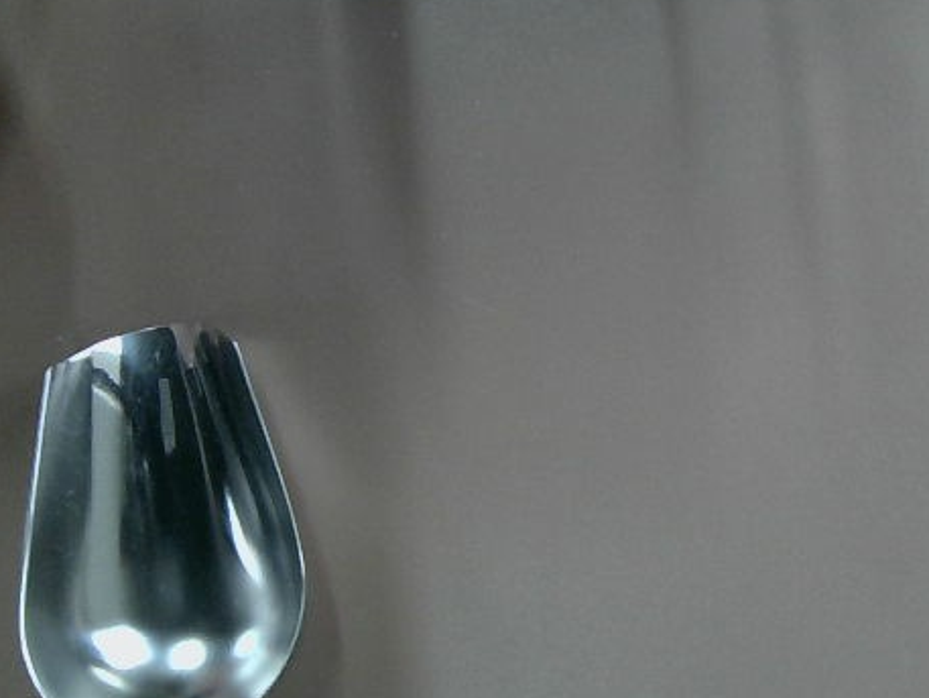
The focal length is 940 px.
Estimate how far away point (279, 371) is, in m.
0.361
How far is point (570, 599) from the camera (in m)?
0.365
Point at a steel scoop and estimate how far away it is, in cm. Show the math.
Pixel: (163, 585)
Edges: (22, 571), (303, 598)
Size in pixels = sqrt((303 - 22)^2 + (598 - 571)^2) = 282 px
Physical size: about 9.7 cm
Depth = focal length * physical size / size in pixels = 940 * 9.7 / 282 = 32.3 cm
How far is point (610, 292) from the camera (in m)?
0.367
